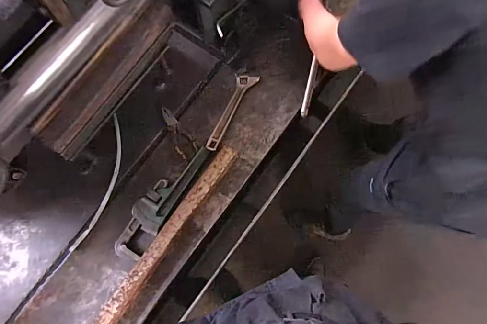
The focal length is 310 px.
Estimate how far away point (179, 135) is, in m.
0.943
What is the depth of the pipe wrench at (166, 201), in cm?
89.1
